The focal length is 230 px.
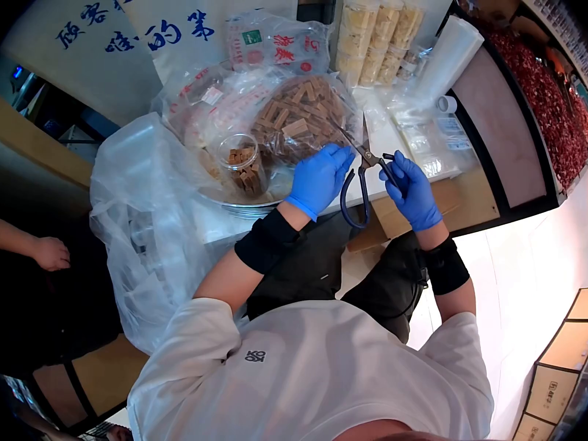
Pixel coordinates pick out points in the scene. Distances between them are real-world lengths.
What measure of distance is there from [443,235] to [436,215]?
0.148 ft

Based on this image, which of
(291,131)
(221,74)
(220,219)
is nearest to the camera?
(291,131)

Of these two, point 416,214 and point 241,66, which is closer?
point 416,214

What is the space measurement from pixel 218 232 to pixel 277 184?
0.17 meters

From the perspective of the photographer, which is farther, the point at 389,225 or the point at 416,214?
the point at 389,225

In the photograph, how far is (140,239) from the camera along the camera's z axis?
48.9 centimetres

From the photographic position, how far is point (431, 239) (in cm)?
35.7

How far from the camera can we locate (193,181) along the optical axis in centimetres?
40.1

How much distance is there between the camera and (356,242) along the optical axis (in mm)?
1016

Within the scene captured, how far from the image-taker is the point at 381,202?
23.53 inches

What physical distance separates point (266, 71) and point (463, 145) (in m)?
0.62

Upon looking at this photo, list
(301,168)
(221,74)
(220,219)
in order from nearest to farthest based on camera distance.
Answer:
1. (301,168)
2. (220,219)
3. (221,74)

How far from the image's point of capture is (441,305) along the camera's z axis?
349 millimetres

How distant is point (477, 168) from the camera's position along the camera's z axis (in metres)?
0.50

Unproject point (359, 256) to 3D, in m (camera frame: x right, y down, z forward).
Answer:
(0.308, 0.170, 1.024)

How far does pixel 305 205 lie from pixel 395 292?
356 millimetres

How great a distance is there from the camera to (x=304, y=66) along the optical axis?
505 mm

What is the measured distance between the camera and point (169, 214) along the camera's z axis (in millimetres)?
402

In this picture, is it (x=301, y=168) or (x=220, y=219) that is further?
(x=220, y=219)

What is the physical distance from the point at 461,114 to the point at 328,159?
552mm

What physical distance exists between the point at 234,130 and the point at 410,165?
0.40m

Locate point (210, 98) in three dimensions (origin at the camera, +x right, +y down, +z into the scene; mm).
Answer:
(-232, -336, 528)

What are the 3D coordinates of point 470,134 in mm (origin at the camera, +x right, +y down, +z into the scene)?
(540, -264, 497)
